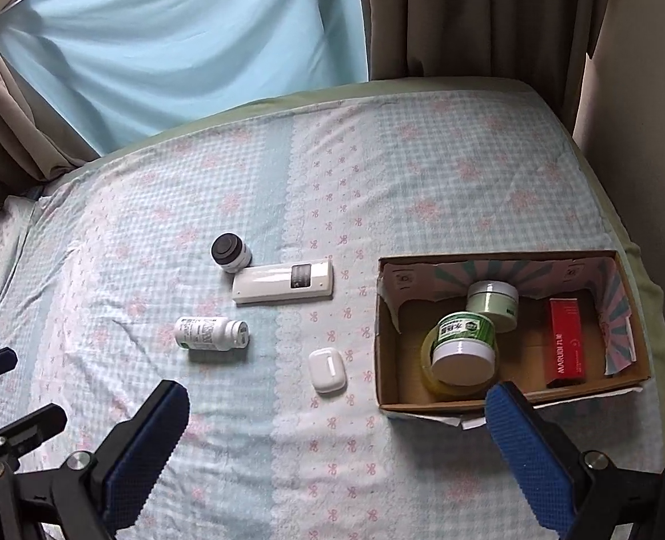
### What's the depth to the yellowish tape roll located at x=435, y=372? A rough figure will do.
35cm

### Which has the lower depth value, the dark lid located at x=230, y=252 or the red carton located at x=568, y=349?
the red carton

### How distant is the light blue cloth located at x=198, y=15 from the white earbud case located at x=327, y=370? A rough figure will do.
99cm

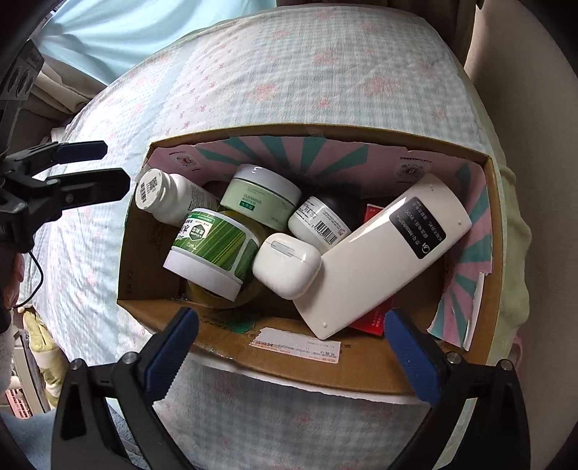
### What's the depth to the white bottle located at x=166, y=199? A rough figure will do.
17cm

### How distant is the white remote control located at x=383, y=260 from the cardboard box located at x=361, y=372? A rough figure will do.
8cm

